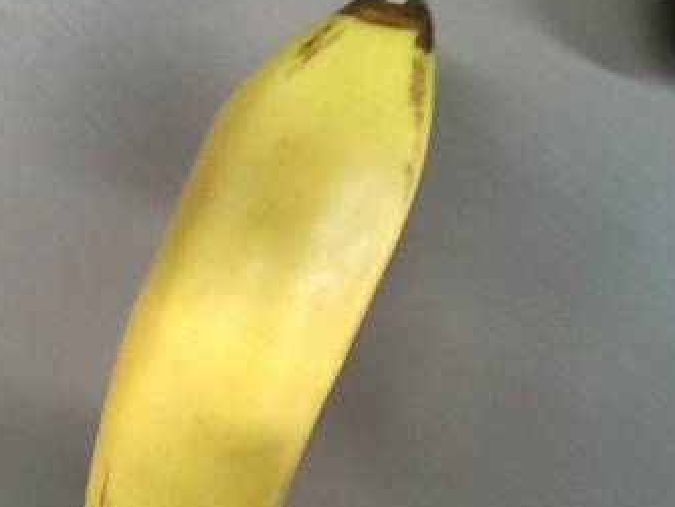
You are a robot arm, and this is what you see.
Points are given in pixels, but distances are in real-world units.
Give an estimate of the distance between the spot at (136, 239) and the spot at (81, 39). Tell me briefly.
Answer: Roughly 4.9 cm in a straight line.
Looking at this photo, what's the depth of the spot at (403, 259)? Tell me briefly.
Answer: Approximately 20.2 cm.
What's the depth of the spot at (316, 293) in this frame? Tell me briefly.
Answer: 11.8 cm, roughly.
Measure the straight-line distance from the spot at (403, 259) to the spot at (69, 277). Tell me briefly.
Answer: About 8.5 cm.
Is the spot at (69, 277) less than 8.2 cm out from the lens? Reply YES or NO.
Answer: NO.
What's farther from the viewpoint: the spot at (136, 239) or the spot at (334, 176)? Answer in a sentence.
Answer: The spot at (136, 239) sits farther back.
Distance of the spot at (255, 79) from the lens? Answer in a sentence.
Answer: That's 12.1 cm.
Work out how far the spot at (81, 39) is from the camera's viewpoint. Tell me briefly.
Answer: Approximately 18.0 cm.
